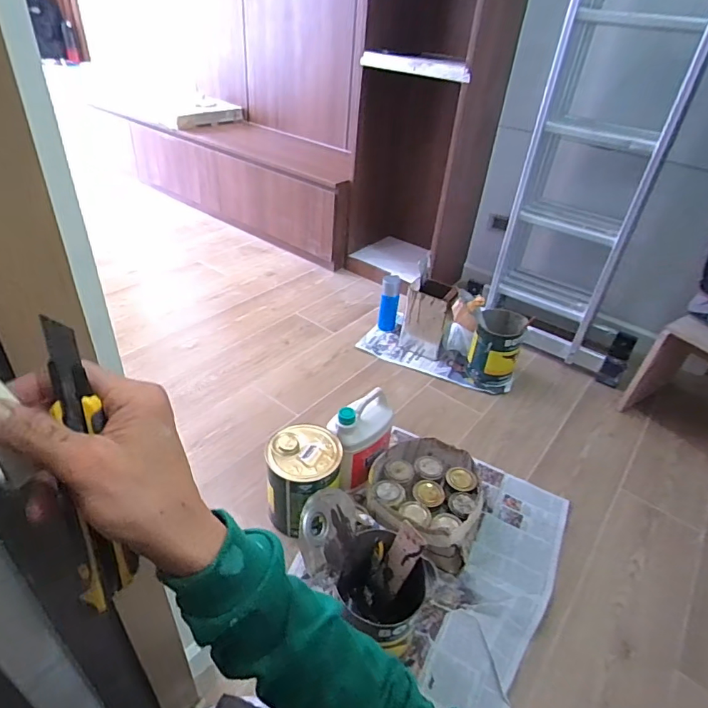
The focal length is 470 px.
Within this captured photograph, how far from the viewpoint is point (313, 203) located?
202.5 centimetres

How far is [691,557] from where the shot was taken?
3.873 ft

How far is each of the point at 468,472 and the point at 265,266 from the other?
1.34 metres

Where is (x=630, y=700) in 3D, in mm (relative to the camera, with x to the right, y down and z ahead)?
(520, 651, 888)

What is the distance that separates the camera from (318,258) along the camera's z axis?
7.204 ft

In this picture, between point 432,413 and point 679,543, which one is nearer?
point 679,543

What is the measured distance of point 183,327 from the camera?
1704 millimetres

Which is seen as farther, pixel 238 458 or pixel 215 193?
pixel 215 193

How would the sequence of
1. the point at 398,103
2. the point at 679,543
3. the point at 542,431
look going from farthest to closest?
the point at 398,103, the point at 542,431, the point at 679,543

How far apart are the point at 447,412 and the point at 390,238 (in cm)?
84.7

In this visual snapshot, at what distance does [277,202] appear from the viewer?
2189 mm

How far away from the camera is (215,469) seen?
1.25m

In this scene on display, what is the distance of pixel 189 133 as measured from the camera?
2.46 metres

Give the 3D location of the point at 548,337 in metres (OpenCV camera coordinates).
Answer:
(0.724, -0.062, 1.758)

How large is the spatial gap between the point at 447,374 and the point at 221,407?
0.75 metres

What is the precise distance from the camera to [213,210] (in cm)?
253.8

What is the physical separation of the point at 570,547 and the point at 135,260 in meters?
1.99

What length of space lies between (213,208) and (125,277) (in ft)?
2.33

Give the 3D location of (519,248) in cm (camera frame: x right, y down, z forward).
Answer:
(61.3, -38.9, 174.5)

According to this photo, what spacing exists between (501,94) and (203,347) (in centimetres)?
139.9

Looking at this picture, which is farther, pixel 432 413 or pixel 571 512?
pixel 432 413

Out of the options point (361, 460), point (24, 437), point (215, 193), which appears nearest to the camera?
point (24, 437)

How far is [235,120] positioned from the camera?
262.2 cm
